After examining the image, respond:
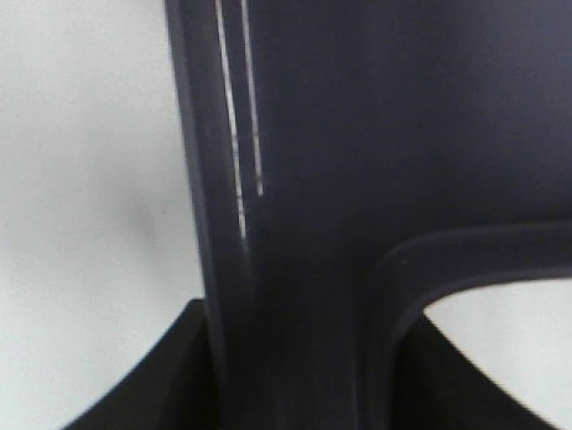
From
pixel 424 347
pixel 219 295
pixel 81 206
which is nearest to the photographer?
pixel 424 347

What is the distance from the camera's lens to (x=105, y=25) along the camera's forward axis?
0.477ft

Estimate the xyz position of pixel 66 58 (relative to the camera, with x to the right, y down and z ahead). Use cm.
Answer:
(-5.3, -3.8, 14.8)

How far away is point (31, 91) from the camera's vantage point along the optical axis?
151 millimetres

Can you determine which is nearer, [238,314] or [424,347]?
[424,347]

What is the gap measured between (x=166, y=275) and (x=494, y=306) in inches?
3.68

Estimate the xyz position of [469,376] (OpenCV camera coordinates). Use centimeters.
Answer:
(2.6, 2.3, 8.9)

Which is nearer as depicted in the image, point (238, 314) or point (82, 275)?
point (238, 314)

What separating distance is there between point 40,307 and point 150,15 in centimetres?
8.6

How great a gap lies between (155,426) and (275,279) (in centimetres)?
5.2

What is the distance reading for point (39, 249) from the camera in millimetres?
166

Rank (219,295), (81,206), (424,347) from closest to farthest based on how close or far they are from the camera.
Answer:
(424,347) < (219,295) < (81,206)

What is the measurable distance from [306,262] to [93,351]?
8.5cm

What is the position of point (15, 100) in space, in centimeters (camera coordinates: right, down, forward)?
(-6.6, -2.8, 15.1)

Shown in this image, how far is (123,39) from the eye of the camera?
147mm

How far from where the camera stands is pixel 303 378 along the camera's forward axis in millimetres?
130

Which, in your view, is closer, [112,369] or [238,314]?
[238,314]

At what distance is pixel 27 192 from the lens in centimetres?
16.0

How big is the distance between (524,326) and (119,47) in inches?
5.33

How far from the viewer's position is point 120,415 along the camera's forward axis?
8.0 centimetres

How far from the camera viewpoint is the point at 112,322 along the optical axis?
17.5cm

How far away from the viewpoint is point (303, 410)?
131 mm

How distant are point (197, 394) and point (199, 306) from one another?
0.020 meters
